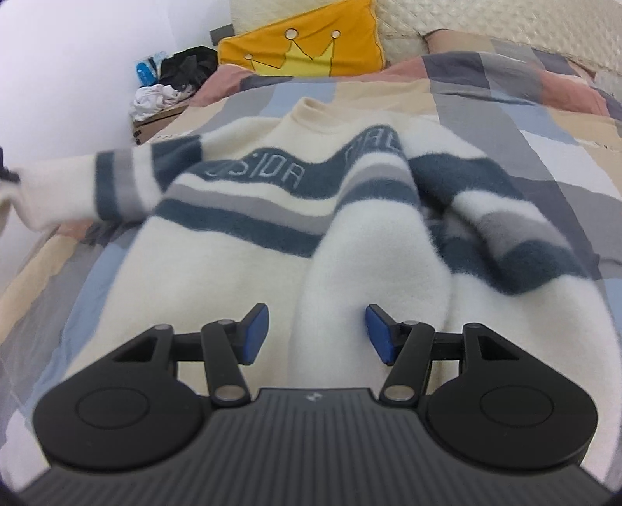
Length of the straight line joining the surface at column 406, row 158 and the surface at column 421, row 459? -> about 28.8 cm
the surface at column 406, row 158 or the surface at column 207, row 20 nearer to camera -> the surface at column 406, row 158
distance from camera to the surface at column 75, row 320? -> about 24.5 cm
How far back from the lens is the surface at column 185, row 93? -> about 108.7 cm
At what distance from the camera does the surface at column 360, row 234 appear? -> about 18.9 cm
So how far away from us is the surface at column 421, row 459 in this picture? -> about 3.7 cm
